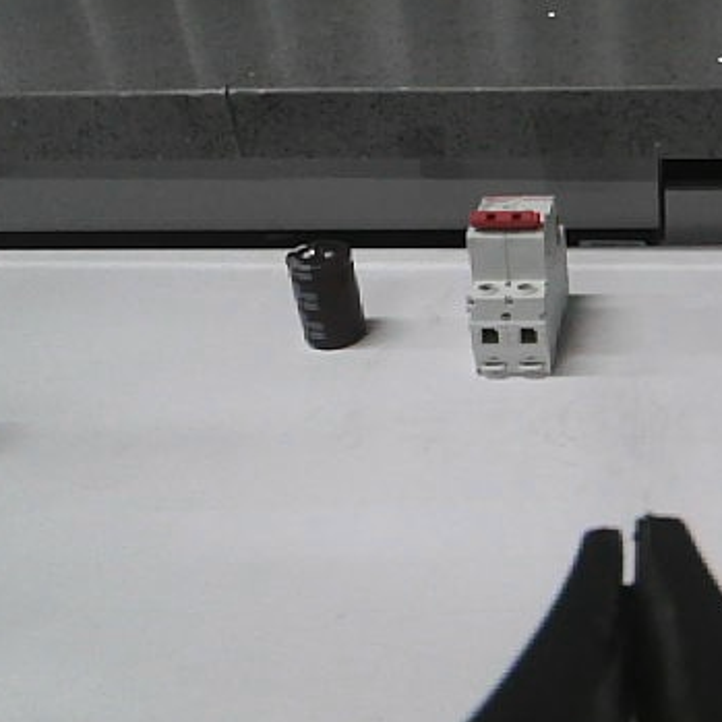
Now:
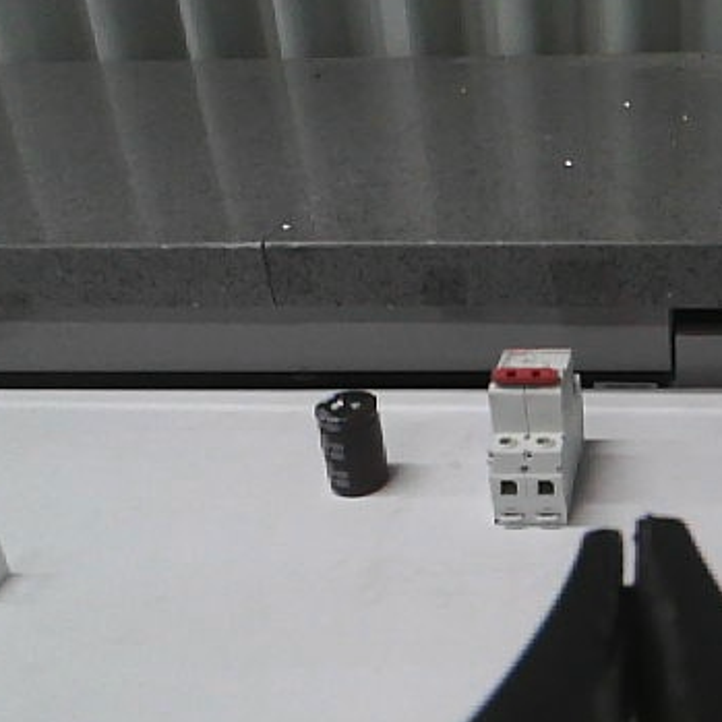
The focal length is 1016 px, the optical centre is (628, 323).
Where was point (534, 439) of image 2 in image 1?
[515, 286]
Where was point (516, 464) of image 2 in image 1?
[496, 311]
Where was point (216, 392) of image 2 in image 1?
[186, 252]
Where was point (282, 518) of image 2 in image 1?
[256, 370]
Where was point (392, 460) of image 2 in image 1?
[369, 314]
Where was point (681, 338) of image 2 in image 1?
[670, 193]
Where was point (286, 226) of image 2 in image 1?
[252, 74]
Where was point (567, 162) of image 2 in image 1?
[550, 13]
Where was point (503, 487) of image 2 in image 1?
[484, 335]
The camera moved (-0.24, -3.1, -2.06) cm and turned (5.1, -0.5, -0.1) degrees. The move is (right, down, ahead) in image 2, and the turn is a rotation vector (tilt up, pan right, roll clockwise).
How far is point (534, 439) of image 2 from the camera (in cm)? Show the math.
In image 1: (515, 286)
Lens distortion: small
Corrected for the turn = (515, 286) rotated by (-5.1, 0.5, 0.1) degrees = (524, 376)
Disparity in y = 376 − 439 = -63 px
Pixels from centre = 376 − 323 = 53 px
Depth = (focal length × move down − pixels from centre × move ahead) ÷ disparity = (1016 × (-3.1) − 53 × (-2.06)) ÷ (-63) = (-3149.6 − (-109.18)) ÷ (-63) = -3040.42 ÷ (-63) = 48.3 cm
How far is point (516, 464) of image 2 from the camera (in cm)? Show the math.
In image 1: (496, 311)
Lens distortion: small
Corrected for the turn = (496, 311) rotated by (-5.1, 0.5, 0.1) degrees = (505, 401)
Disparity in y = 401 − 464 = -63 px
Pixels from centre = 401 − 323 = 78 px
Depth = (focal length × move down − pixels from centre × move ahead) ÷ disparity = (1016 × (-3.1) − 78 × (-2.06)) ÷ (-63) = (-3149.6 − (-160.68)) ÷ (-63) = -2988.92 ÷ (-63) = 47.4 cm
